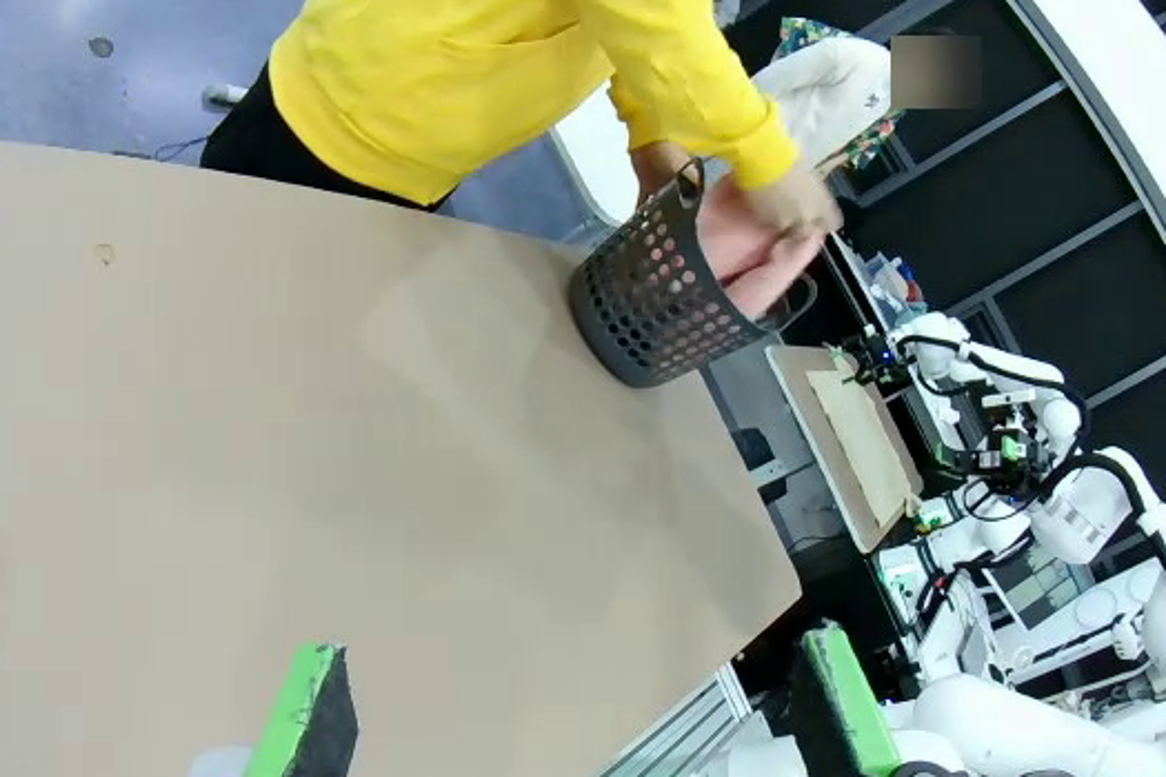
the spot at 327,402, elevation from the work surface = 0.0 cm
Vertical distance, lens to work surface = 44.7 cm
